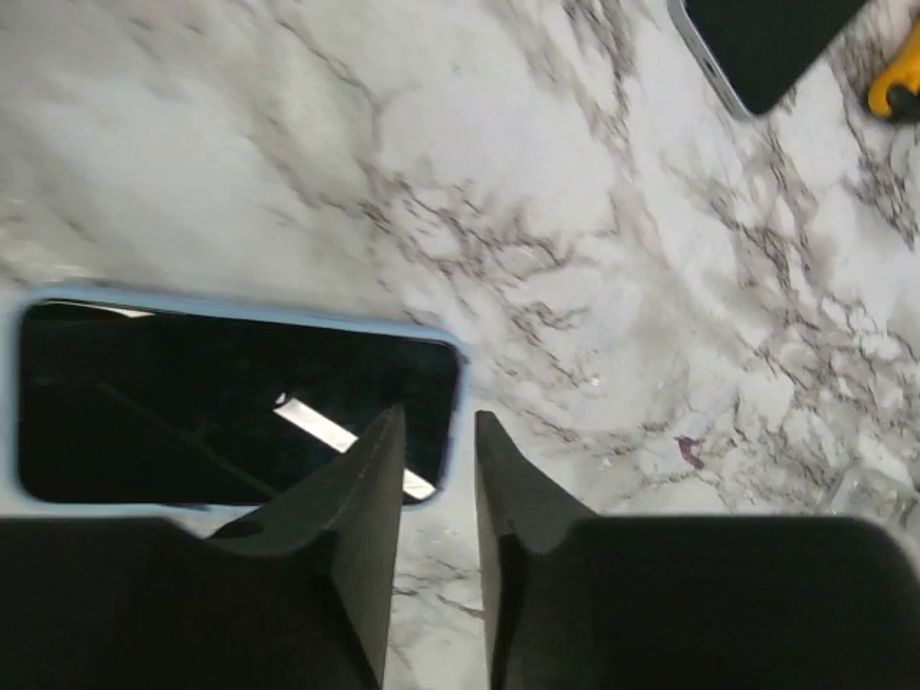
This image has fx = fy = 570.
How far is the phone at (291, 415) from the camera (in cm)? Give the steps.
Real span ≈ 15.0 cm
Endpoints: (14, 390), (454, 430)
Span in pixels = √((454 − 14)² + (430 − 390)²) = 442 px
Distance from the camera = focal length × real span ÷ span in pixels = 570 × 15.0 ÷ 442 = 19.3 cm
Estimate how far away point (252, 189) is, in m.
0.190
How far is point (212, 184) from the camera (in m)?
0.186
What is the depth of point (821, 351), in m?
0.302
